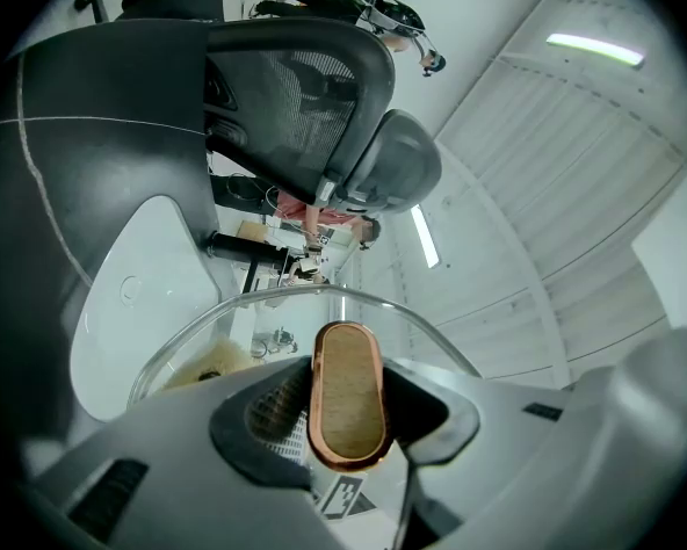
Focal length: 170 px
Query: Which has the larger depth value, the spot at x=269, y=140 or the spot at x=467, y=204?
Result: spot at x=467, y=204
Query: Find the distance between the spot at x=218, y=169 and the camera. Use metres. Digits only.
Result: 1.49
Query: If you measured straight from the spot at x=391, y=328 to the spot at x=269, y=140 with a ruler, what would you get, in metres? Digits only.
Result: 3.16
Query: Quick one: depth of the spot at x=417, y=167, in metres? Digits only.
Result: 0.30
Query: whether the spot at x=440, y=299 is farther from the viewer than the spot at x=391, y=328
Result: No.
Query: How far off is the spot at x=417, y=167 from the spot at x=440, y=299, in metres? Digits only.
Result: 2.30
Query: What's the as-the-crow-flies distance from the spot at x=445, y=272 to the spot at x=467, y=204, in metres? Digits only.
Result: 0.99
